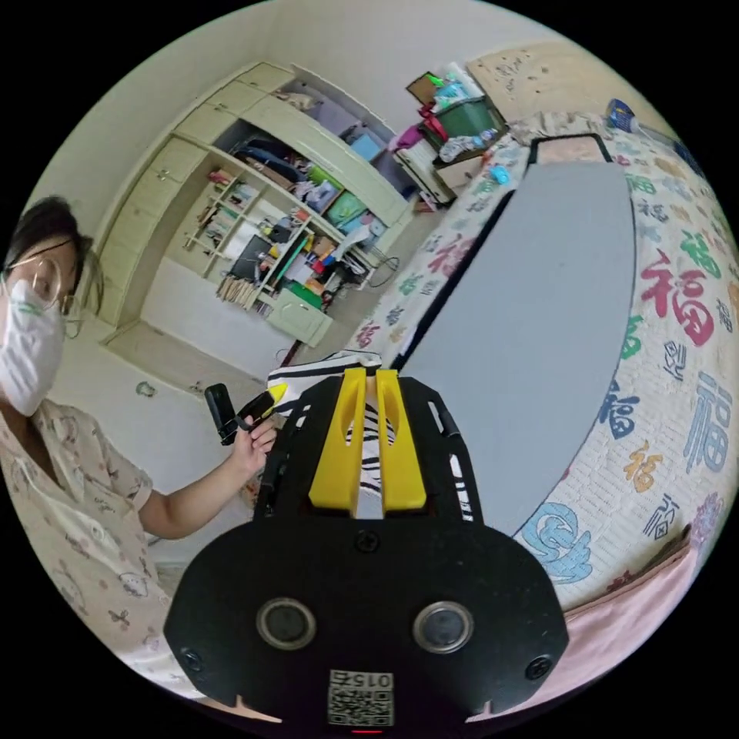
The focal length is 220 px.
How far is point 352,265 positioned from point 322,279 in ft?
2.765

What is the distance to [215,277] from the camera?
278.2 centimetres

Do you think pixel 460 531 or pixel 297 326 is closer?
pixel 460 531

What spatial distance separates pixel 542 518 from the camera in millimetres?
283

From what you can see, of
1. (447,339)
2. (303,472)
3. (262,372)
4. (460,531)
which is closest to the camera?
(460,531)

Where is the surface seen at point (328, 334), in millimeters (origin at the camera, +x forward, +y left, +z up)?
(3232, 632, 662)

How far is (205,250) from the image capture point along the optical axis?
2504 millimetres

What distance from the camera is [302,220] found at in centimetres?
244.2

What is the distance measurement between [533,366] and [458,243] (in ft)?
2.343

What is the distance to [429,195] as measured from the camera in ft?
7.107

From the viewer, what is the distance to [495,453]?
408 millimetres

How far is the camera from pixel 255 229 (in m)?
2.676

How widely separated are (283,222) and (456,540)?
3.685m

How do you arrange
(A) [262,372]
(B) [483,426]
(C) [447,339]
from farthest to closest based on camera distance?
(A) [262,372]
(C) [447,339]
(B) [483,426]

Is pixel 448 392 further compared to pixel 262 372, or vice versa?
pixel 262 372

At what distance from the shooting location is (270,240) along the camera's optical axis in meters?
2.663

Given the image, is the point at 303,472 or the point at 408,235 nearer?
the point at 303,472

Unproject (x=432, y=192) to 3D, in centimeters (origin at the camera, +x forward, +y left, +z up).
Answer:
(209.4, -78.4, 232.5)

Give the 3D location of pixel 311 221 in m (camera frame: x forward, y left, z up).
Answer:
(2.456, 0.795, 2.122)

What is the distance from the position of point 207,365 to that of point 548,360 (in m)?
4.043

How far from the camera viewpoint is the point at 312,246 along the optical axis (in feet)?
9.344

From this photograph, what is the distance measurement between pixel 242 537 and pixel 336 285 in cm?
392.9

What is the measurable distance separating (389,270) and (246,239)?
2331mm
